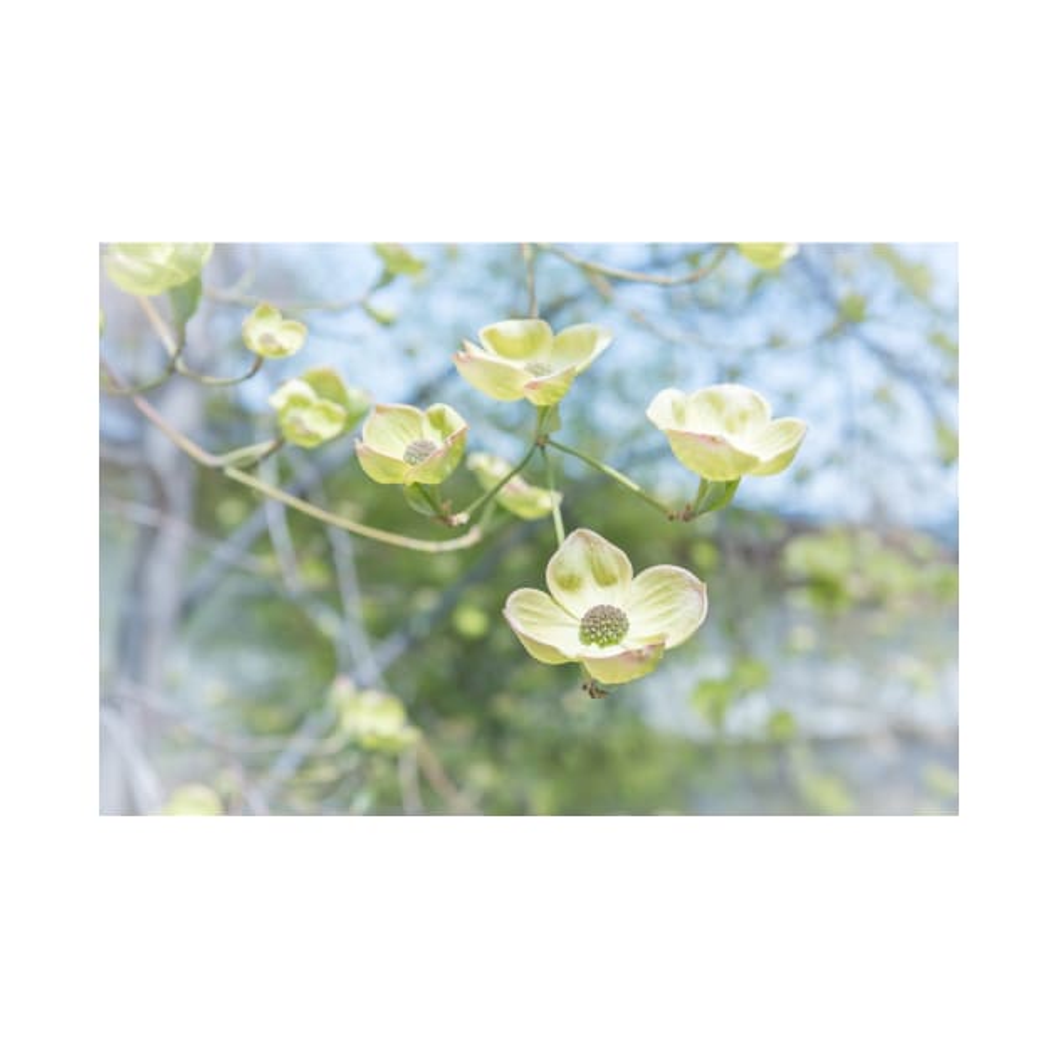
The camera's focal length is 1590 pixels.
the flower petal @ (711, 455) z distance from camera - 57 centimetres
